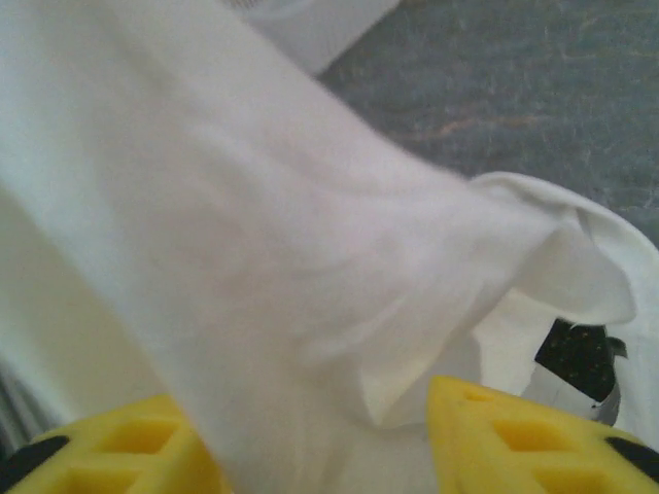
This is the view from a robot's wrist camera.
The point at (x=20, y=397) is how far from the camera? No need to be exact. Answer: 375 mm
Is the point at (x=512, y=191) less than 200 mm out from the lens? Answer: No
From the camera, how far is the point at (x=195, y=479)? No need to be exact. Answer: 66 mm
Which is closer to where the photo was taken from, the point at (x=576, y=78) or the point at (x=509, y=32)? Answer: The point at (x=576, y=78)
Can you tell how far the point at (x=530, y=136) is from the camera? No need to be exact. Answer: 362 mm
